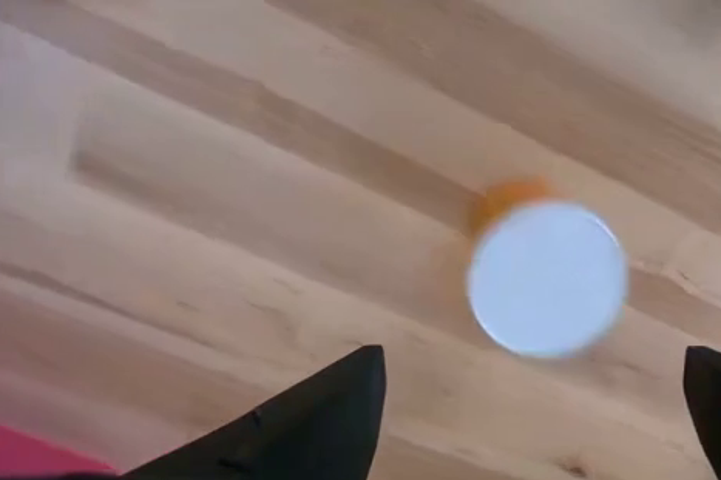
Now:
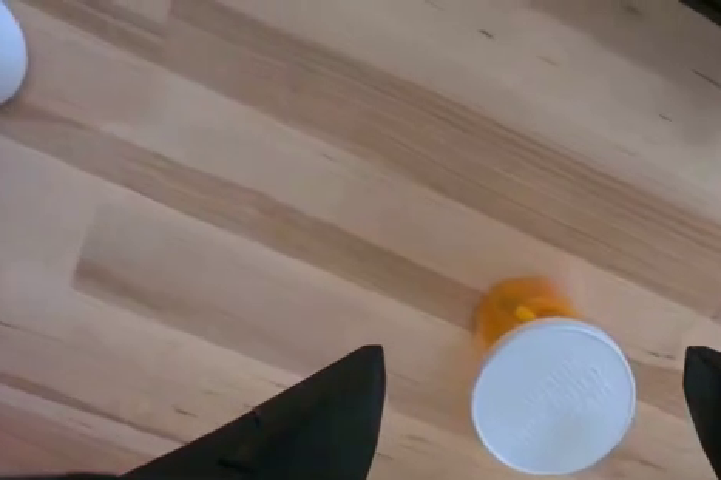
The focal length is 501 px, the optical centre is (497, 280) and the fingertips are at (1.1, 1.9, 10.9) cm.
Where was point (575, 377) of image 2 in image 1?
[565, 257]
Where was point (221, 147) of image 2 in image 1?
[218, 34]
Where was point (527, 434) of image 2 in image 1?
[521, 310]
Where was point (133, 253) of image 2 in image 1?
[131, 145]
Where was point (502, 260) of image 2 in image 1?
[499, 160]
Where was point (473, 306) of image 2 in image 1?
[469, 208]
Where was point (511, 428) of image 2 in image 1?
[509, 308]
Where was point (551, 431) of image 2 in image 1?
[542, 306]
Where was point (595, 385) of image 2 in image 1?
[587, 268]
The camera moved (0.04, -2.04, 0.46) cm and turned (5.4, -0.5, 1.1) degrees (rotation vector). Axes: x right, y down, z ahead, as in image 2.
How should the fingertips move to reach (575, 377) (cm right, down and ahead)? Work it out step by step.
Match in image 1: (565, 257)
Lens distortion: small
Corrected for the turn = (565, 257) rotated by (-5.4, 0.5, -1.1) degrees = (569, 303)
Disparity in y = 303 − 377 = -74 px
Pixels from centre = 303 − 280 = 23 px
Depth = (focal length × move down − pixels from centre × move ahead) / disparity = (501 × (-2.04) − 23 × 0.46) / (-74) = (-1022.04 − 10.58) / (-74) = -1032.62 / (-74) = 14.0 cm
Right of the camera = (x − centre x) × depth / focal length = (575 − 497) × 14.0 / 501 = 2.2 cm
Down from the camera = (y − centre y) × depth / focal length = (377 − 280) × 14.0 / 501 = 2.7 cm
Offset = (right, down, depth) − fingertips = (2.2, 2.7, 14.0) − (1.1, 1.9, 10.9) = (1.1, 0.8, 3.1) cm
Between the fingers? no
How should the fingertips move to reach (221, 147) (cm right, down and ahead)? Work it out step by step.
Match in image 1: (218, 34)
Lens distortion: small
Corrected for the turn = (218, 34) rotated by (-5.4, 0.5, -1.1) degrees = (231, 96)
Disparity in y = 96 − 147 = -51 px
Pixels from centre = 96 − 280 = -184 px
Depth = (focal length × move down − pixels from centre × move ahead) / disparity = (501 × (-2.04) − (-184) × 0.46) / (-51) = (-1022.04 − (-84.64)) / (-51) = -937.4 / (-51) = 18.4 cm
Right of the camera = (x − centre x) × depth / focal length = (221 − 497) × 18.4 / 501 = -10.1 cm
Down from the camera = (y − centre y) × depth / focal length = (147 − 280) × 18.4 / 501 = -4.9 cm
Offset = (right, down, depth) − fingertips = (-10.1, -4.9, 18.4) − (1.1, 1.9, 10.9) = (-11.2, -6.8, 7.5) cm
Between the fingers? no
